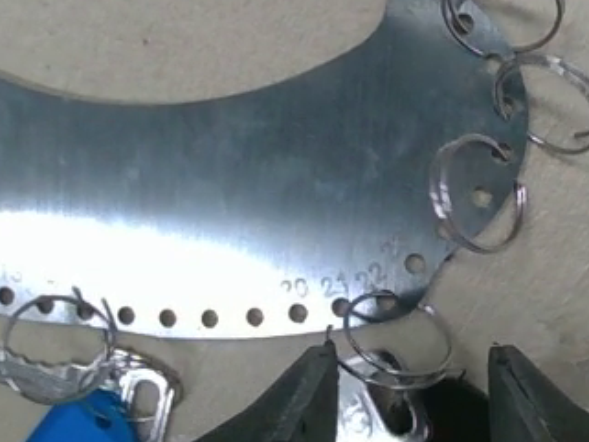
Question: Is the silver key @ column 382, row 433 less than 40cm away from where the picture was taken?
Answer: Yes.

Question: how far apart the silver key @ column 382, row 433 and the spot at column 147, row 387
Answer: 5.4cm.

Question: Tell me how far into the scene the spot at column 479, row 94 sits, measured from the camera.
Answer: 15.7cm.

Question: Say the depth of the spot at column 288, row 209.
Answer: 17.1cm.

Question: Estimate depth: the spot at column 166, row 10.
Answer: 17.5cm.

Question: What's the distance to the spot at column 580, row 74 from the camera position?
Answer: 15.1cm.

